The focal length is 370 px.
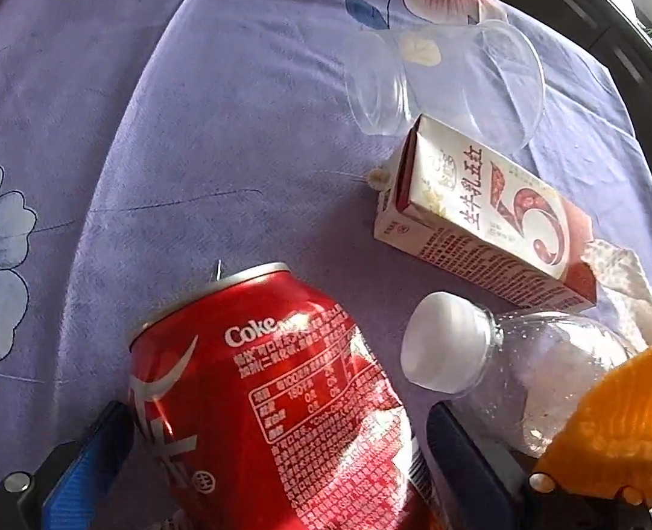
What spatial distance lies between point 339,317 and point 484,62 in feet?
0.870

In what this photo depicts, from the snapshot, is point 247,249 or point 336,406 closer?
point 336,406

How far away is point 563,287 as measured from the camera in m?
0.145

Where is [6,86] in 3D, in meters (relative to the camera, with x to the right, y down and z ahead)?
(-0.184, -0.117, 0.141)

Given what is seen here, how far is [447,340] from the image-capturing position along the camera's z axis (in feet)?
0.381

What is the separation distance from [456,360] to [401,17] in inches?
10.23

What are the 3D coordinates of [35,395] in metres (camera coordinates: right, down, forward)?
(-0.111, 0.048, 0.104)

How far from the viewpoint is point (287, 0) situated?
21.5 cm

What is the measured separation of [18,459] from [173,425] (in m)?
0.098

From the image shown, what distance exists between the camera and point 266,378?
76 millimetres

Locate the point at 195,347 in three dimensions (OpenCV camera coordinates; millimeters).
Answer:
(-28, 17, 74)

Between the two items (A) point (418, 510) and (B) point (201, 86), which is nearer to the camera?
(A) point (418, 510)

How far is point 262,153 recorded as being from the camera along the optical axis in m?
0.164

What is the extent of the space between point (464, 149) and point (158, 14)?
20.1 centimetres

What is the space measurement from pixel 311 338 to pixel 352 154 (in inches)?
4.60

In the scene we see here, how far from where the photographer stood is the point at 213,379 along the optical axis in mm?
72

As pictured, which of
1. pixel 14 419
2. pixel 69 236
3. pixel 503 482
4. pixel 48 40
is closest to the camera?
pixel 503 482

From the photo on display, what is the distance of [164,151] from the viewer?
152 mm

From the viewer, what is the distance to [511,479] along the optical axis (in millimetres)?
69

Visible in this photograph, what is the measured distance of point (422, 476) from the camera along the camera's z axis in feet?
0.295

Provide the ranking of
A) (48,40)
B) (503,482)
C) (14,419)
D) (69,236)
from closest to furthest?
(503,482) < (14,419) < (69,236) < (48,40)

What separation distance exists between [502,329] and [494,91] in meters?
0.203

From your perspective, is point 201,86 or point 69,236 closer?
point 69,236
